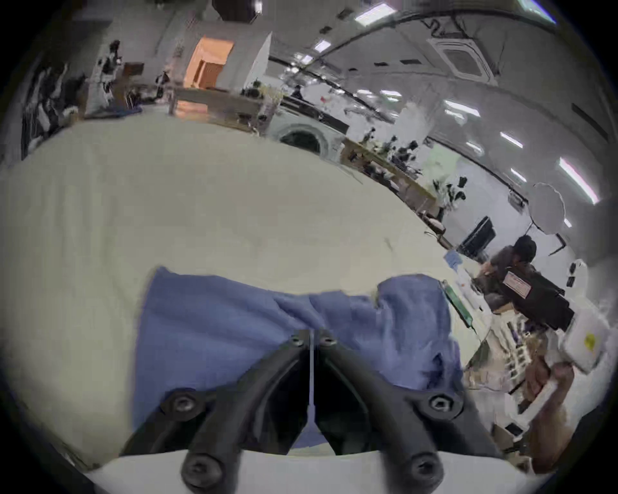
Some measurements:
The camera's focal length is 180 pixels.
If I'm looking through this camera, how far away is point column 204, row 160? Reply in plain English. I'd say 36.1cm.
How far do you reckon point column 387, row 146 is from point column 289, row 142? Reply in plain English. Around 471.9cm, point to point.
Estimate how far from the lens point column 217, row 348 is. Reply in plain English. The camera is 13.0cm from point column 217, row 348.
